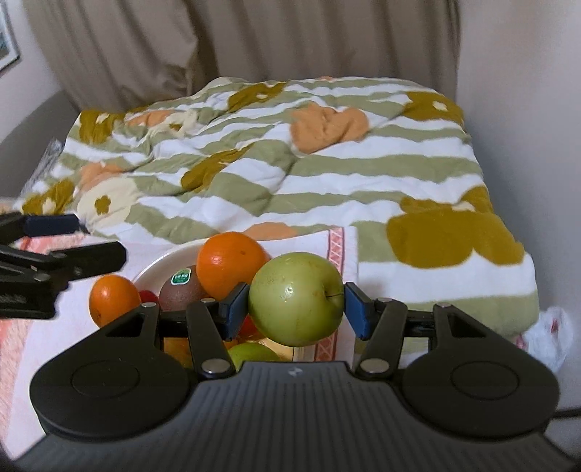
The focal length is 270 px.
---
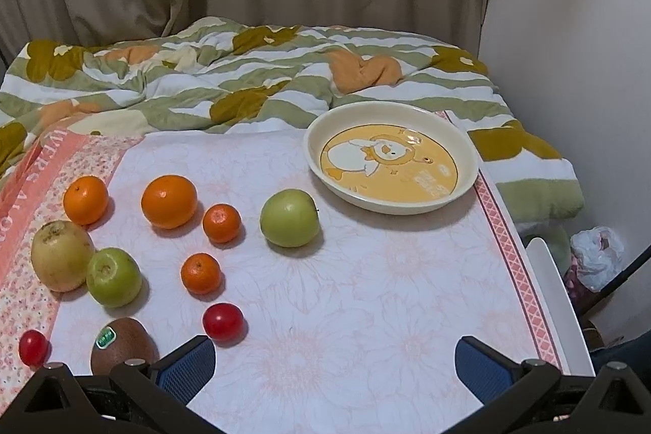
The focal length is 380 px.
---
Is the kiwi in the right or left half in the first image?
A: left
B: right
A
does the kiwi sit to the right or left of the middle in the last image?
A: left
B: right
A
